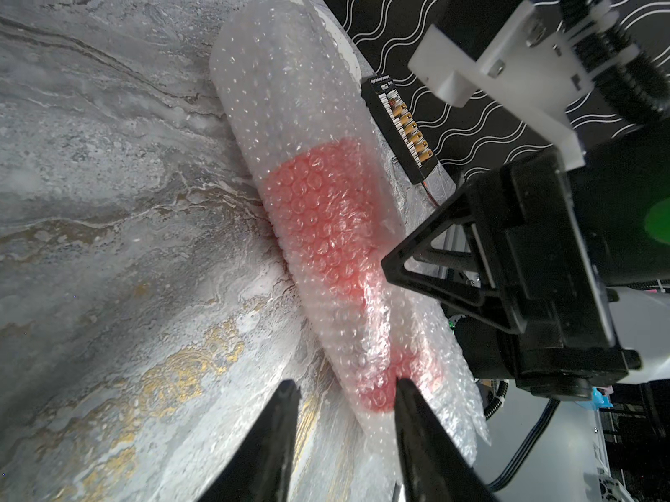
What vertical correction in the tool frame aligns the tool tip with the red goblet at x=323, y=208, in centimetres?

Approximately 2.5 cm up.

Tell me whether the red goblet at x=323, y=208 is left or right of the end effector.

Should be left.

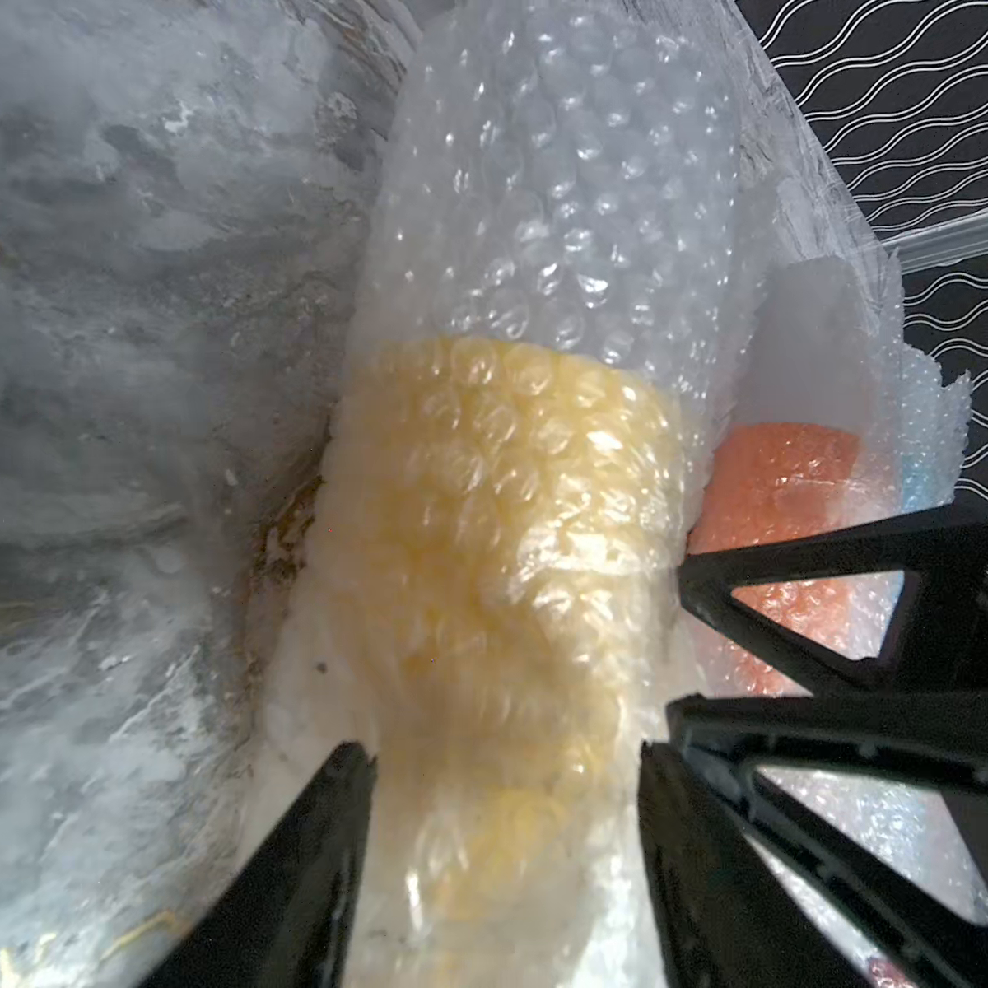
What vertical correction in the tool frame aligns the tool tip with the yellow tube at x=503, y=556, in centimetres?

Approximately 2.1 cm up.

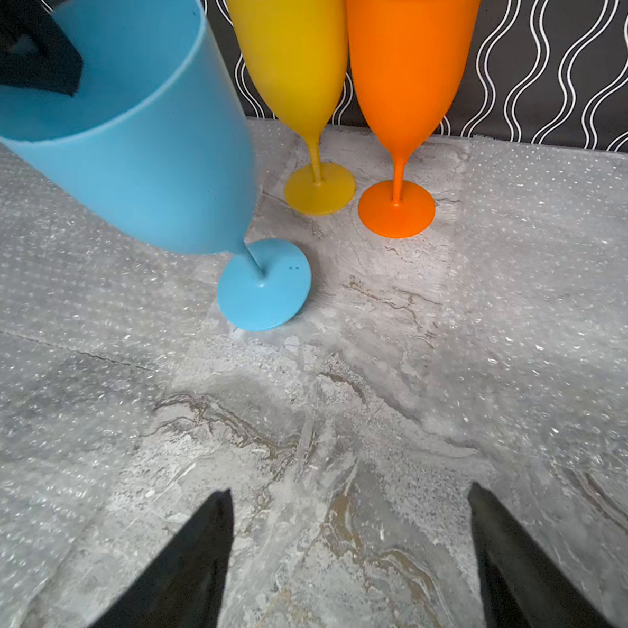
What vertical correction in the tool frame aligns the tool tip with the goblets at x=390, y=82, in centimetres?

Approximately 11.0 cm up.

